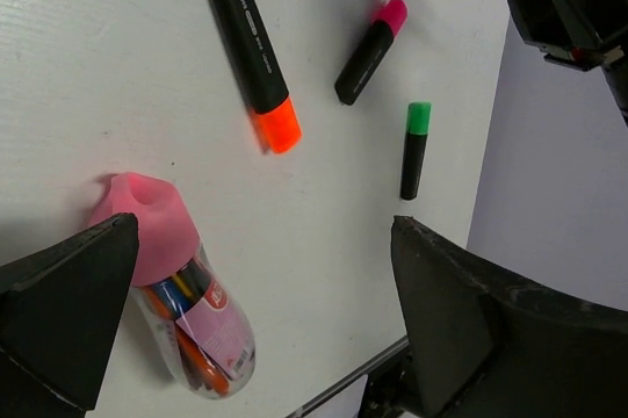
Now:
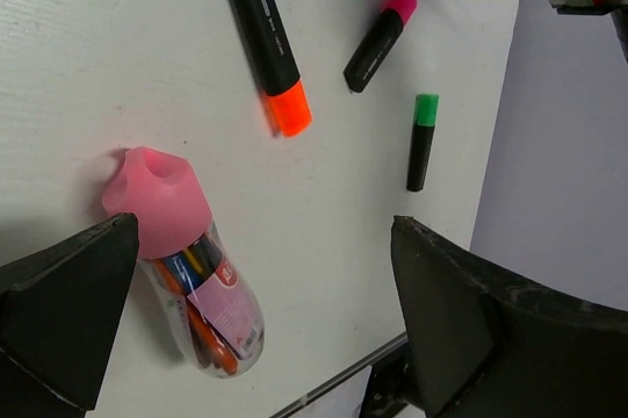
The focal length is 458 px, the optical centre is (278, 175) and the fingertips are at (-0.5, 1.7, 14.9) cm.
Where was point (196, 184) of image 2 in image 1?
[183, 209]
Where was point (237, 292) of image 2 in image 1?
[227, 314]
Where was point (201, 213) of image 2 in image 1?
[189, 238]
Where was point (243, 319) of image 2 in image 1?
[233, 341]
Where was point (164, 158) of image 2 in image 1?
[150, 183]
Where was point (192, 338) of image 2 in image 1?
[182, 361]
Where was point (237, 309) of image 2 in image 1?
[227, 331]
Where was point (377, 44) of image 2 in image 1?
[368, 56]
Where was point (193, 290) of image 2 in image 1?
[182, 314]
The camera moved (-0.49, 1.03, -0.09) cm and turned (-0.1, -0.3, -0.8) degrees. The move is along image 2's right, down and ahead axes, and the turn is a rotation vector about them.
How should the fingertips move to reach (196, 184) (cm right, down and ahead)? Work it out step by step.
Match in image 1: (183, 209)
Lens distortion: small
Without the rotation = (183, 209) rotated by (0.1, 0.3, 0.8) degrees = (185, 207)
Parallax in y = 207 - 184 = 23 px
Pixels from centre = 207 - 175 = 32 px
Depth = (focal length * move down - pixels from centre * move ahead) / parallax = (458 * 1.03 - 32 * (-0.09)) / 23 = (471.74 - (-2.88)) / 23 = 474.62 / 23 = 20.6 cm
Right of the camera = (x - centre x) * depth / focal length = (196 - 278) * 20.6 / 458 = -3.7 cm
Down from the camera = (y - centre y) * depth / focal length = (184 - 175) * 20.6 / 458 = 0.4 cm
From the fingertips = (right, down, depth) - fingertips = (-3.7, 0.4, 20.6) - (-0.5, 1.7, 14.9) = (-3.2, -1.3, 5.7) cm
Between the fingers? no
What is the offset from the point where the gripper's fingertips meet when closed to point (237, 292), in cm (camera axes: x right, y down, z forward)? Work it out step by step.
Match in image 1: (227, 314)
Lens distortion: small
Without the rotation = (227, 314) rotated by (0.1, 0.3, 0.8) degrees = (228, 312)
Parallax in y = 312 - 292 = 20 px
Pixels from centre = 312 - 175 = 137 px
Depth = (focal length * move down - pixels from centre * move ahead) / parallax = (458 * 1.03 - 137 * (-0.09)) / 20 = (471.74 - (-12.33)) / 20 = 484.07 / 20 = 24.2 cm
Right of the camera = (x - centre x) * depth / focal length = (237 - 278) * 24.2 / 458 = -2.2 cm
Down from the camera = (y - centre y) * depth / focal length = (292 - 175) * 24.2 / 458 = 6.2 cm
From the fingertips = (right, down, depth) - fingertips = (-2.2, 6.2, 24.2) - (-0.5, 1.7, 14.9) = (-1.7, 4.5, 9.3) cm
Between the fingers? no
